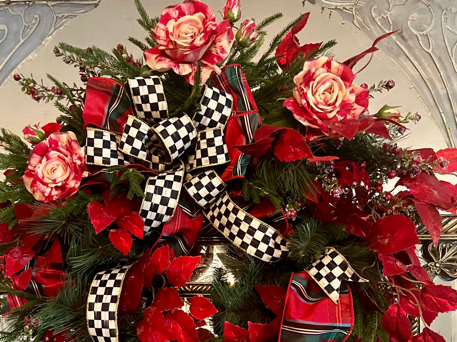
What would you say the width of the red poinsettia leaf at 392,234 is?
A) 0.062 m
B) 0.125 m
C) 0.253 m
A
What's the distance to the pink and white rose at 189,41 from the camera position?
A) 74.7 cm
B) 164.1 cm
A
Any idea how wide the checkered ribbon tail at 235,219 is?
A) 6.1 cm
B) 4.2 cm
B
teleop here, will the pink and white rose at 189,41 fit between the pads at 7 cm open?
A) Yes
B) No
B
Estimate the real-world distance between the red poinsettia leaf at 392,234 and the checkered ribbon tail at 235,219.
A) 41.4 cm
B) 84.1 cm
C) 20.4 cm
C
